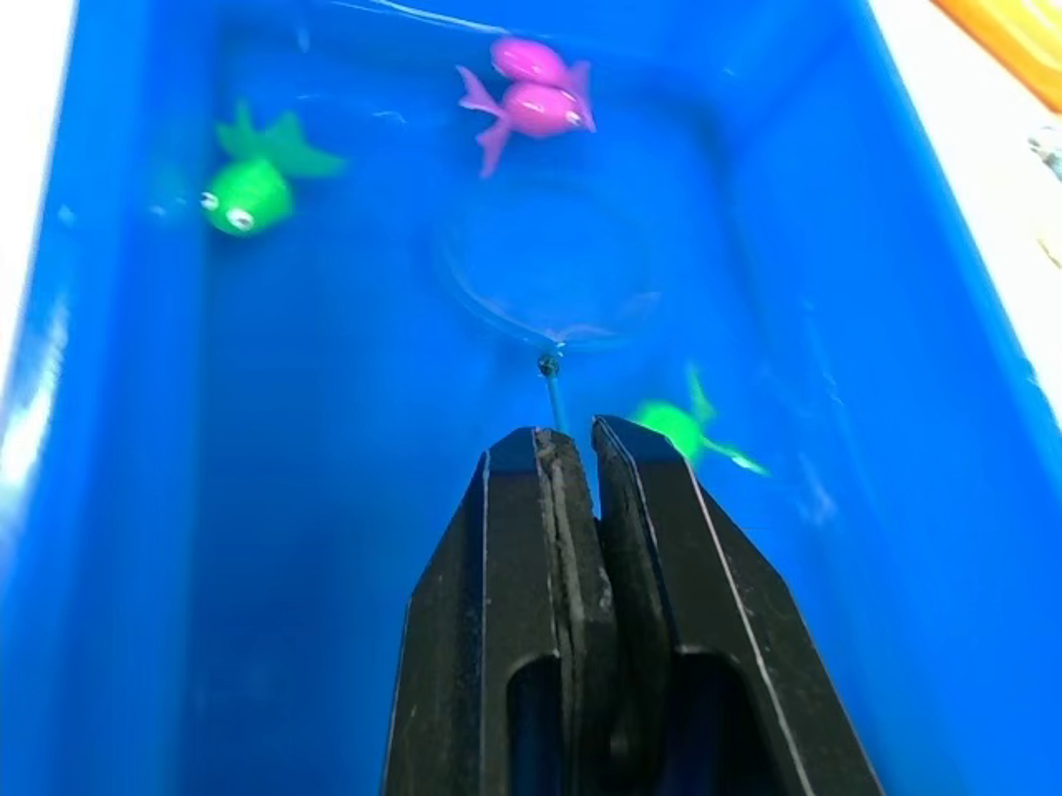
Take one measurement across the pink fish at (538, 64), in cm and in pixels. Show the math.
Actual span ≈ 3.1 cm
Opposite edges: (499, 39), (587, 95)
Span in pixels = √((587 - 499)² + (95 - 39)²) = 104 px
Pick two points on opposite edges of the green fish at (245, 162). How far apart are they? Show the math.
Actual span ≈ 2.6 cm
Opposite edges: (218, 137), (293, 207)
Span in pixels = √((293 - 218)² + (207 - 137)²) = 103 px
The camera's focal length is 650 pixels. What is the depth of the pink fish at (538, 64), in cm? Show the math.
Distance = focal length · actual span / span in pixels = 650 · 3.1 / 104 = 19.4 cm
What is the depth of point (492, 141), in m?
0.189
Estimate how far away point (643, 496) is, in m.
0.070
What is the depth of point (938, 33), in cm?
33.5
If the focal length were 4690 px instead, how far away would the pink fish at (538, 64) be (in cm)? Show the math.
Distance = focal length · actual span / span in pixels = 4690 · 3.1 / 104 = 139.8 cm
